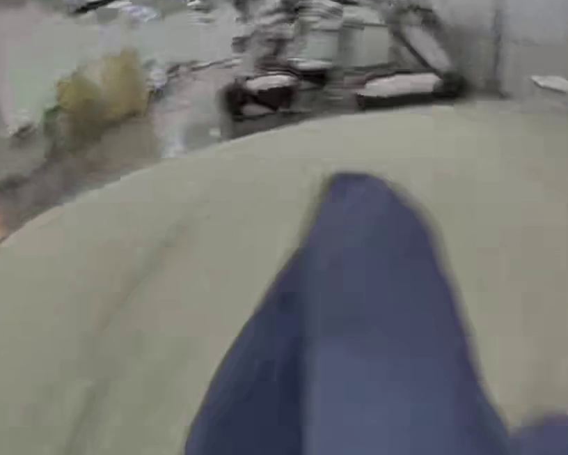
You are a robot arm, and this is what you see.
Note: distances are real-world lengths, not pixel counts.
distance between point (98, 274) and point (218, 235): 178 millimeters
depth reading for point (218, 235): 500 millimeters
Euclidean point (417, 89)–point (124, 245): 2174 millimeters
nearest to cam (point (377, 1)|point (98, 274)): point (98, 274)
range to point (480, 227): 376 millimeters
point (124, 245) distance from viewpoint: 572 millimeters
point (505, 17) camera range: 2669 millimeters
